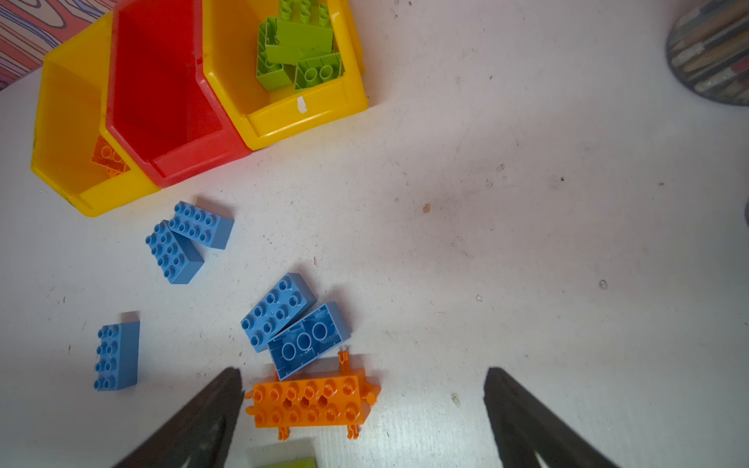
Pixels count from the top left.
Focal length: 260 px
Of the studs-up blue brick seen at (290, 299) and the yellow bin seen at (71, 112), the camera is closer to the studs-up blue brick.
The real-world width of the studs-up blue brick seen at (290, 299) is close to 1 inch.
